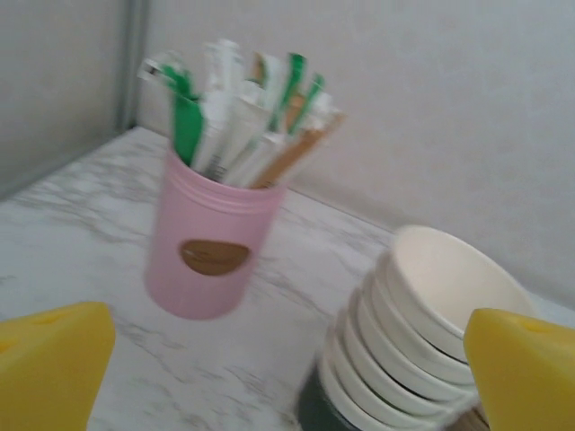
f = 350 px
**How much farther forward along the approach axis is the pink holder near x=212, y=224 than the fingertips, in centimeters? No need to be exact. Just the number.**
16

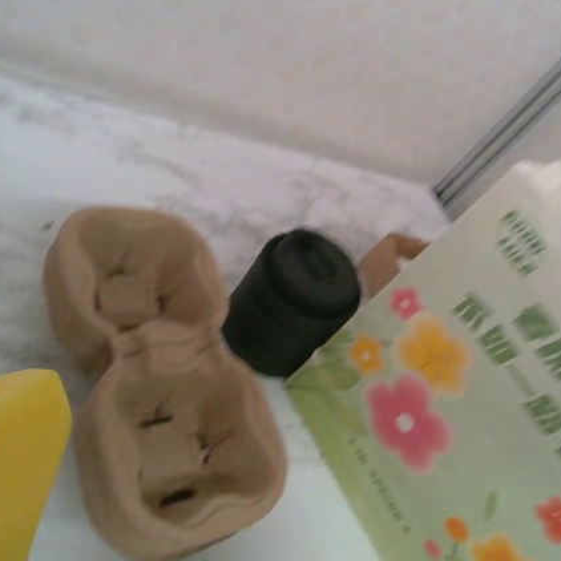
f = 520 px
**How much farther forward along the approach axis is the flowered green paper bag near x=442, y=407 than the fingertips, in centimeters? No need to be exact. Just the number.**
17

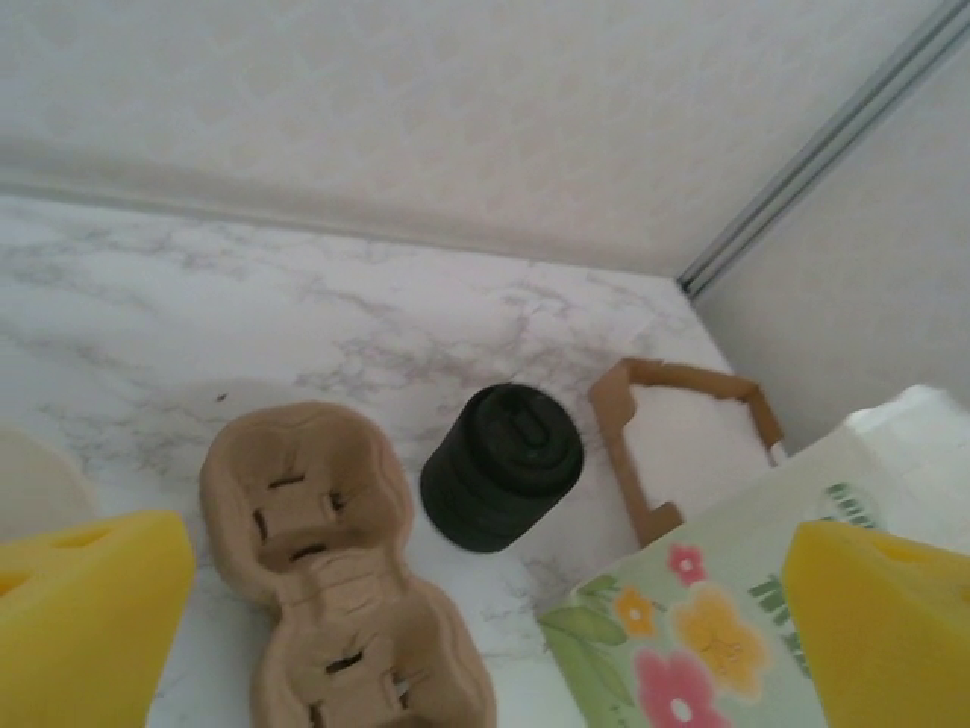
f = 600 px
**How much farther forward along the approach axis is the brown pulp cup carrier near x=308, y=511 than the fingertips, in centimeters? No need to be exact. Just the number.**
19

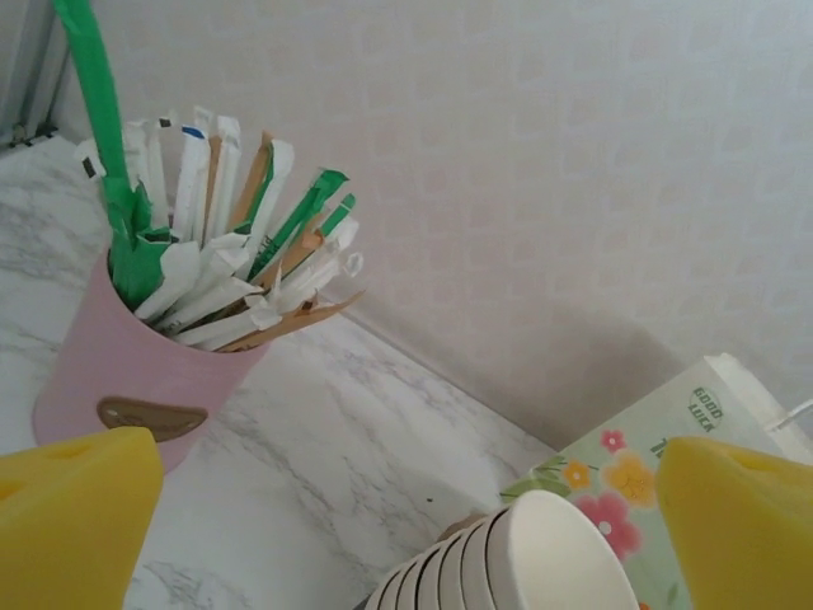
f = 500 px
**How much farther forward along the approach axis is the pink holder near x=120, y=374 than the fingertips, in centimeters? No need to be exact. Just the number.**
13

